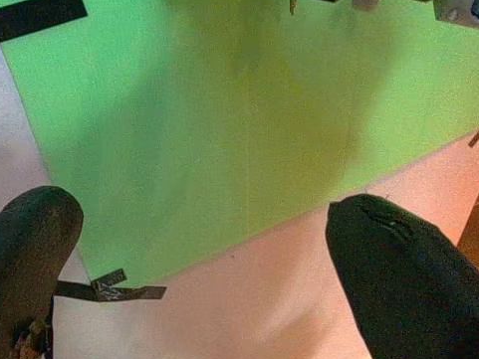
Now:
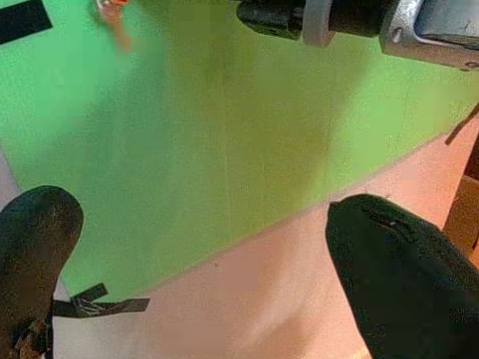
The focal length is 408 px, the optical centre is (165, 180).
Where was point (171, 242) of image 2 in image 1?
[191, 232]
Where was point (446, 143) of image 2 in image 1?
[470, 145]
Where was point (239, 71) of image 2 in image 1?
[265, 64]
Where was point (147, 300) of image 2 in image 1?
[164, 288]
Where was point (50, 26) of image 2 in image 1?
[85, 14]
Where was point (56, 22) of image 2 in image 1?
[91, 10]
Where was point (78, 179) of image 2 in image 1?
[104, 166]
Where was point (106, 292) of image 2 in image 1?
[124, 278]
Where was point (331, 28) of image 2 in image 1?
moved
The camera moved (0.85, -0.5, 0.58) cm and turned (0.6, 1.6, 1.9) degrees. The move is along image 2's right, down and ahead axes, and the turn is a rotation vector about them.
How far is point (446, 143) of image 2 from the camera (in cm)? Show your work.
Same point in image 1: (470, 145)
Lens distortion: small
Corrected for the turn = (470, 145) rotated by (-0.6, -1.6, -1.9) degrees = (451, 140)
Parallax in x = 451 − 446 = 5 px, too small to triangulate
Depth ≈ 52.7 cm
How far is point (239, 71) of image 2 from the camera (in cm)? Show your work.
Same point in image 1: (265, 64)
Lens distortion: small
Corrected for the turn = (265, 64) rotated by (-0.6, -1.6, -1.9) degrees = (249, 66)
Parallax in x = 249 − 239 = 10 px
Pixels from centre = 249 − 165 = 84 px
Depth = (focal length × move right − pixels from centre × move ahead) / parallax = (408 × 0.85 − 84 × 0.58) / 10 = (346.8 − 48.72) / 10 = 298.08 / 10 = 29.8 cm
